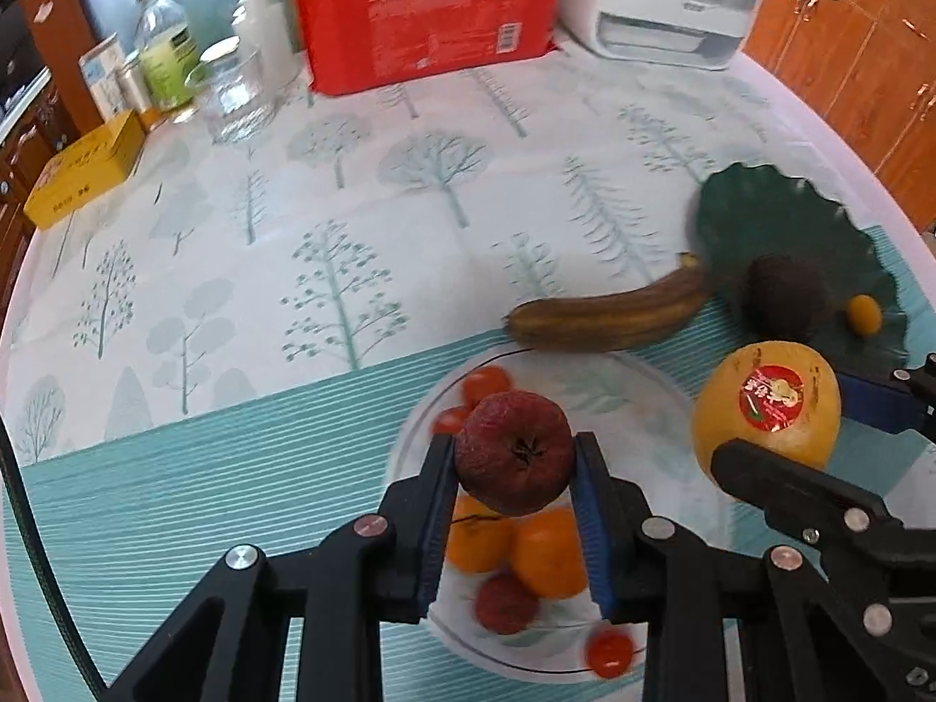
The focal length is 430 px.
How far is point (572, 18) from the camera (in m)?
0.450
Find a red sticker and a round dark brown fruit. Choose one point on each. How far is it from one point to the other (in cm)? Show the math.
Red sticker: pixel (773, 388), depth: about 10.8 cm
Round dark brown fruit: pixel (515, 452), depth: about 10.4 cm
Offset across the image: about 7.6 cm
Depth offset = 10.8 - 10.4 = 0.4 cm
Total distance = sqrt(offset across the image^2 + depth offset^2) = sqrt(7.6^2 + 0.4^2) = 7.6 cm
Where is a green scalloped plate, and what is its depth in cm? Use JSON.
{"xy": [753, 210], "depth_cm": 33.1}
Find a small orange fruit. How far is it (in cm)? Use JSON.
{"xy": [546, 557], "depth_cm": 17.6}
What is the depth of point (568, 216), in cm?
32.2
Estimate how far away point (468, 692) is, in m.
0.171
